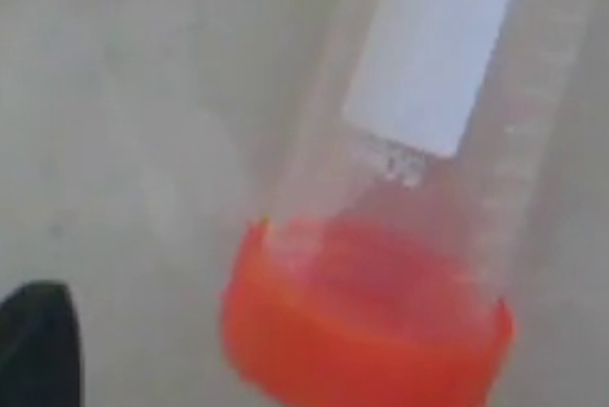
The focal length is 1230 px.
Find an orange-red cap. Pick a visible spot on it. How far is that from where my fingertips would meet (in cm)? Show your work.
Where the fingertips would meet: at (414, 374), depth ≈ 12.0 cm
Orange-red cap: at (370, 335), depth ≈ 13.4 cm
Ahead = object depth - fingertip depth = 13.4 - 12.0 = 1.4 cm
Right of the fingertips ≈ -0.5 cm
Down from the fingertips ≈ -0.1 cm
Total distance = √(ahead² + right² + down²) = √(1.4² + (-0.5)² + (-0.1)²) = 1.5 cm
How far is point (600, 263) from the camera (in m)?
0.163
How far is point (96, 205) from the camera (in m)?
0.168
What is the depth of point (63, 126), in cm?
16.6
